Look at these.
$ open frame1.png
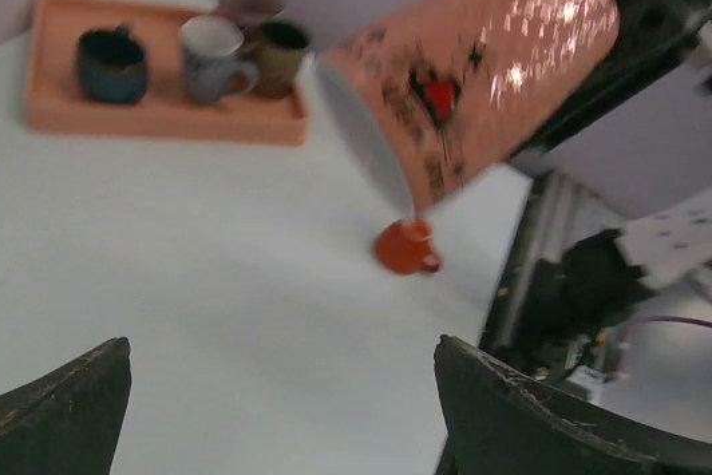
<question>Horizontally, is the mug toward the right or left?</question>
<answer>left</answer>
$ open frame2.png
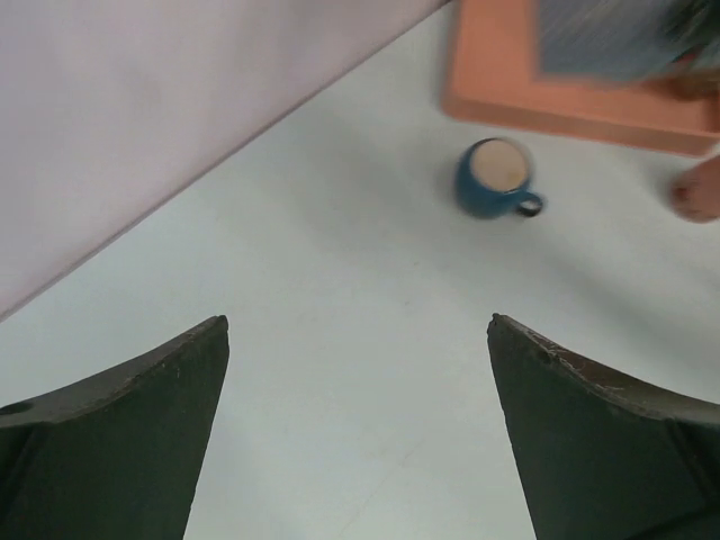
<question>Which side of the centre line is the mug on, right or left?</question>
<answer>right</answer>
